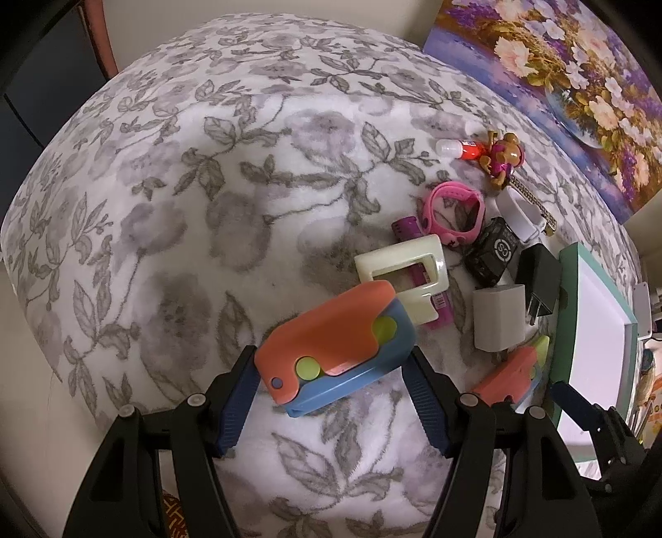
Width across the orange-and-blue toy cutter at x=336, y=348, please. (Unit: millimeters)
39 mm
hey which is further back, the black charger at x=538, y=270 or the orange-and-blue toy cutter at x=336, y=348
The black charger
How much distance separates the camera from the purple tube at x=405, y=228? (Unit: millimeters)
169 mm
